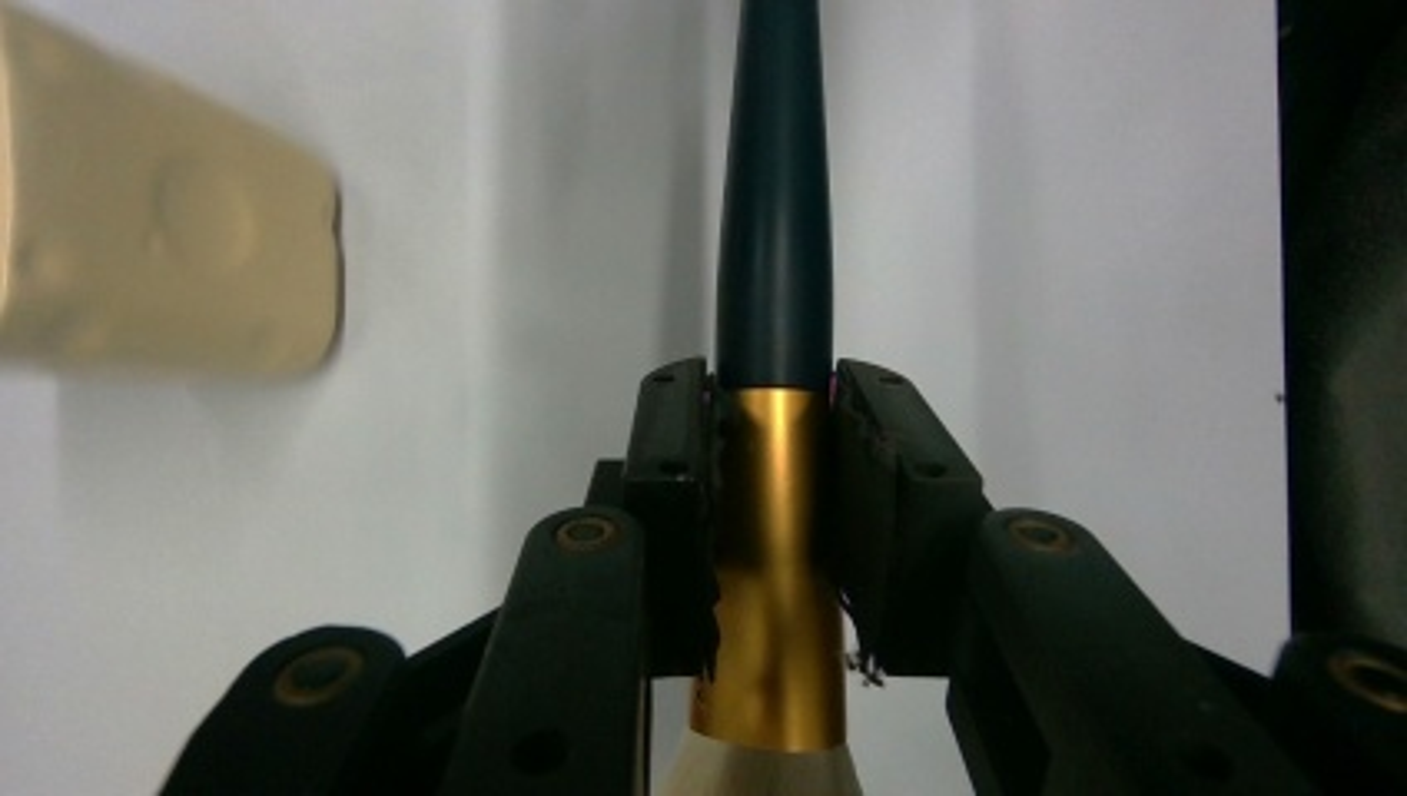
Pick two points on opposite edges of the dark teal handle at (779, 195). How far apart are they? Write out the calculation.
True size ≈ 1.3 cm
Edge pixels: (725, 195), (827, 195)
Size in pixels = 827 - 725 = 102 px
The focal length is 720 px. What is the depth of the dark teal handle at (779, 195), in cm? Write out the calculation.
Depth = focal length * true size / size in pixels = 720 * 1.3 / 102 = 9.2 cm
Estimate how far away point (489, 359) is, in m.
0.25
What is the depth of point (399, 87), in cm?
26.0
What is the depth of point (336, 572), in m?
0.26
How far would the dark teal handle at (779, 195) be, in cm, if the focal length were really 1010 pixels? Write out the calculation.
Depth = focal length * true size / size in pixels = 1010 * 1.3 / 102 = 12.9 cm
